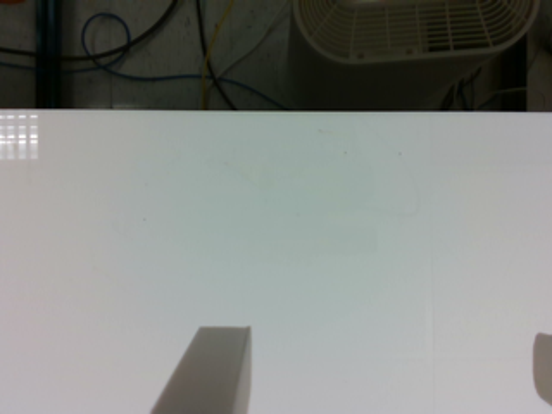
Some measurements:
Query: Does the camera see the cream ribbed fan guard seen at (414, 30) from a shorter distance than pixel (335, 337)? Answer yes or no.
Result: no
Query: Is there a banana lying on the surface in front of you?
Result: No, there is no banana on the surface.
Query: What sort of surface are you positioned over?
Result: I am over a plain, smooth white surface like a tabletop.
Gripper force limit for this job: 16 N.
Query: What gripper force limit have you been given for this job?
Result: The gripper force limit for this job is 16 N.
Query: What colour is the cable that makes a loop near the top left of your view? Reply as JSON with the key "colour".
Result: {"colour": "blue"}
